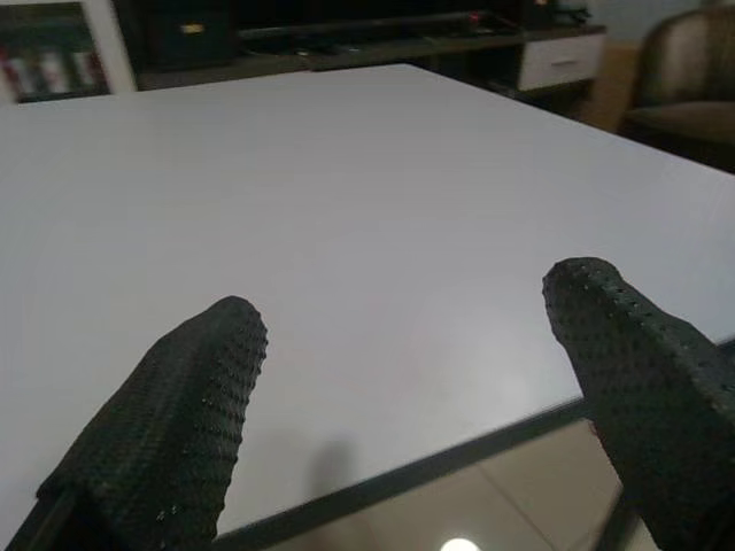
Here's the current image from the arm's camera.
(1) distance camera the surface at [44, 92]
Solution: 43.5 inches
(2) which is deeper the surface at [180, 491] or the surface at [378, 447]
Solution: the surface at [378, 447]
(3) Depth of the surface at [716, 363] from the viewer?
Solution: 2.4 inches
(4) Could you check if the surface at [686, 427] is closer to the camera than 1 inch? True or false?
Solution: false
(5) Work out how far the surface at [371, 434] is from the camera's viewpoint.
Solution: 7.0 inches
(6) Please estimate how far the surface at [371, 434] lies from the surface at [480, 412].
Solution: 1.7 inches
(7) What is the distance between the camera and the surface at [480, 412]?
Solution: 7.2 inches
